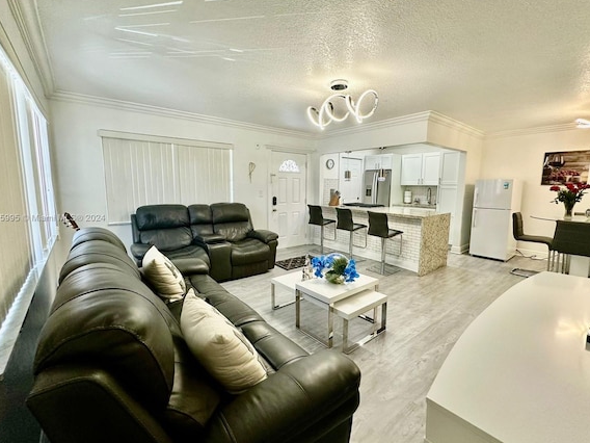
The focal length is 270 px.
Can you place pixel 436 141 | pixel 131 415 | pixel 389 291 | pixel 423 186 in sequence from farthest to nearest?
pixel 423 186, pixel 436 141, pixel 389 291, pixel 131 415

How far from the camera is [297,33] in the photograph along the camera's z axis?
1.99 metres

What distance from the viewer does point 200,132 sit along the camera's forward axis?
14.9 feet

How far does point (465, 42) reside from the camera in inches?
79.7

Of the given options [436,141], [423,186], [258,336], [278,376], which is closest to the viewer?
[278,376]

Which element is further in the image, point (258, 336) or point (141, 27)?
point (141, 27)

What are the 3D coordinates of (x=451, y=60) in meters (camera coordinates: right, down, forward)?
(1.37, -1.40, 2.34)

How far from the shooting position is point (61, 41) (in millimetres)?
2175

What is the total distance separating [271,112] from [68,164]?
278 centimetres

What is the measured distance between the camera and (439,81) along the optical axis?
2806 millimetres

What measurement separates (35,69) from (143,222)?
6.28ft

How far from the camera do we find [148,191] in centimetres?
420

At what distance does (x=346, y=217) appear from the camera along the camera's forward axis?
4.66 metres

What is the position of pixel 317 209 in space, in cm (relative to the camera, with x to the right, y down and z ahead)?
(43, -22, 511)

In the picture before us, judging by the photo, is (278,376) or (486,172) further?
(486,172)

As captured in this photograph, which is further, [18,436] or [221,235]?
[221,235]

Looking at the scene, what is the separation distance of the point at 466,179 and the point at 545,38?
3.73 m

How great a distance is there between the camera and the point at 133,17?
1854 millimetres

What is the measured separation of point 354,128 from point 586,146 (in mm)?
3864

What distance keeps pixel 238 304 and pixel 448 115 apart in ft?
13.6

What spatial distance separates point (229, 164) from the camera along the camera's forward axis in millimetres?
4925

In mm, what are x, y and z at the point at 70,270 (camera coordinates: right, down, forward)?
(-973, 214, 1229)

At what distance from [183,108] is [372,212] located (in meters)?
3.20
